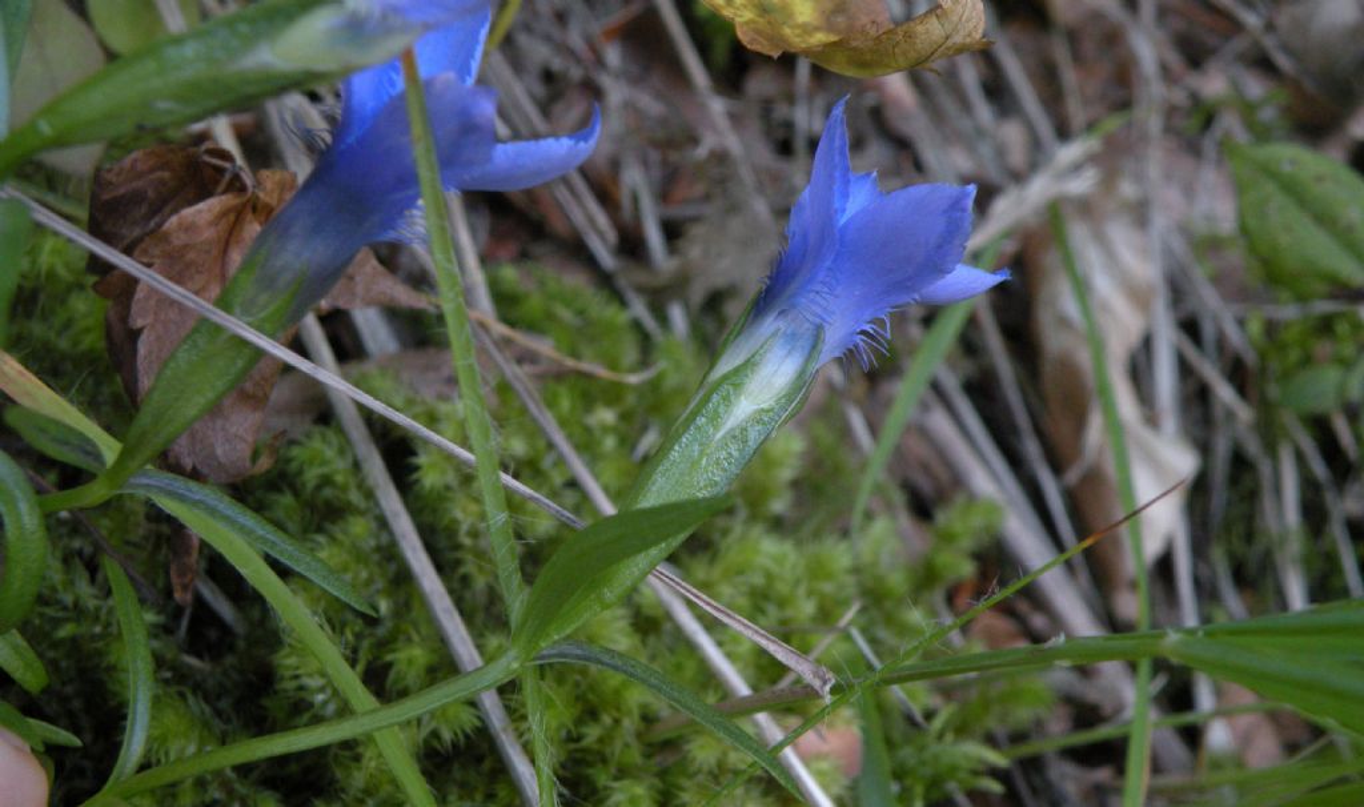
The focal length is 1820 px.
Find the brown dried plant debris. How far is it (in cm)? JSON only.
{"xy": [200, 257], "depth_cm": 14.7}
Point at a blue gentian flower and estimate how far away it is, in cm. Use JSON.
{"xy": [859, 260], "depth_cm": 13.0}
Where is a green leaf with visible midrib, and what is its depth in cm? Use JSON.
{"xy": [249, 530], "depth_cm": 12.4}
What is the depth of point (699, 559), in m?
0.180
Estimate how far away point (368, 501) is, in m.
0.162
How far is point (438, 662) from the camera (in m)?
0.155
